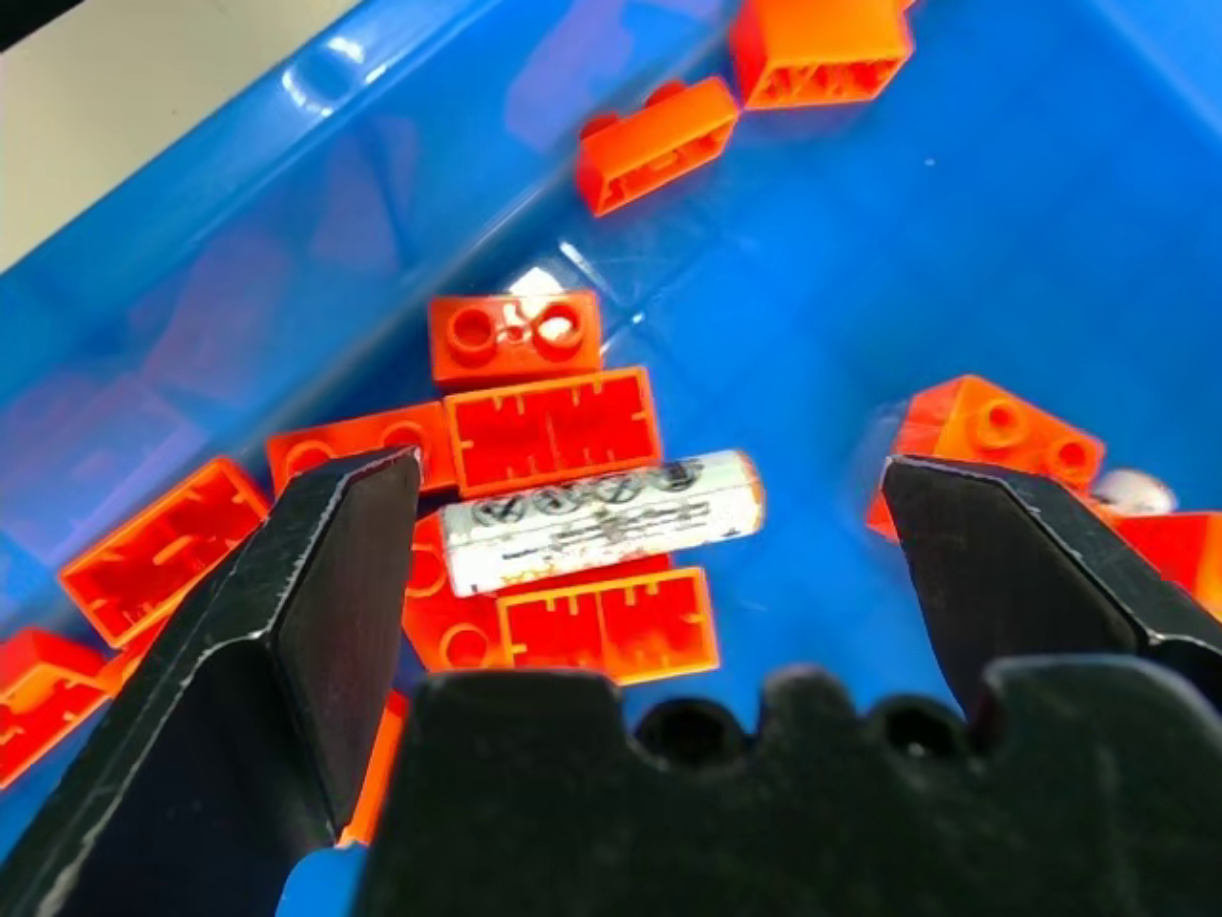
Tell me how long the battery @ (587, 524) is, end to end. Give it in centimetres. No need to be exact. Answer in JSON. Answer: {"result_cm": 5}
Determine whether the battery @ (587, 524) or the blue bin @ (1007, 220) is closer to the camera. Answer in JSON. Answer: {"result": "battery"}
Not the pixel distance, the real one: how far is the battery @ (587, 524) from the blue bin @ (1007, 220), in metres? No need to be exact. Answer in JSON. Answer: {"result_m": 0.12}
